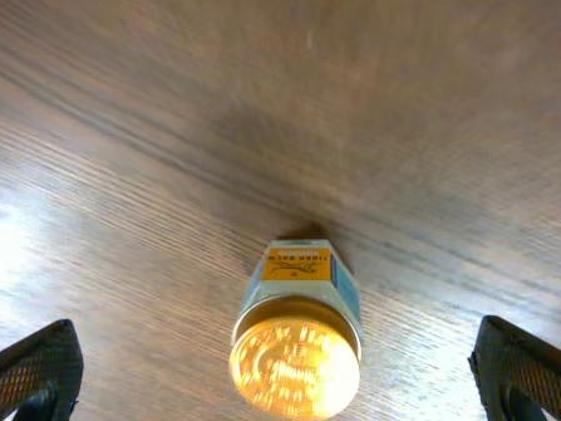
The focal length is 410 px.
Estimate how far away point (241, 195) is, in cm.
15.9
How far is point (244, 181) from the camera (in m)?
0.157
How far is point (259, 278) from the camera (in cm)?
13.6
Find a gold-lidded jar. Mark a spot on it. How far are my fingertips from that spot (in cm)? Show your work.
Where the fingertips would meet: at (277, 340), depth ~ 9.5 cm
Gold-lidded jar: at (295, 357), depth ~ 11.7 cm
Forward = object depth - fingertip depth = 11.7 - 9.5 = 2.2 cm
Right of the fingertips ~ 0.5 cm
Down from the fingertips ~ 1.3 cm
Distance = sqrt(forward**2 + right**2 + down**2) = sqrt(2.2**2 + 0.5**2 + 1.3**2) = 2.6 cm
